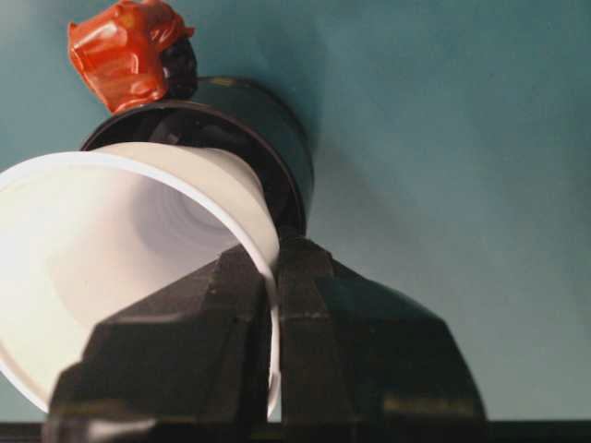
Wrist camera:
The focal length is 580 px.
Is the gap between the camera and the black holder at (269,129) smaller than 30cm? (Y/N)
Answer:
Y
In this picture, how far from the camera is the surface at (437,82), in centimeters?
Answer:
Roughly 21.4cm.
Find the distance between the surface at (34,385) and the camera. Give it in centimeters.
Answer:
13.0cm or so.
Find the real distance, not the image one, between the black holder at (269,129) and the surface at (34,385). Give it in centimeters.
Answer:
It's about 9.1cm.
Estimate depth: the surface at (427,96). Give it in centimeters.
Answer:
Roughly 21.6cm from the viewpoint.
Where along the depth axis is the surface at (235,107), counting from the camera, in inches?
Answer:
6.5in.
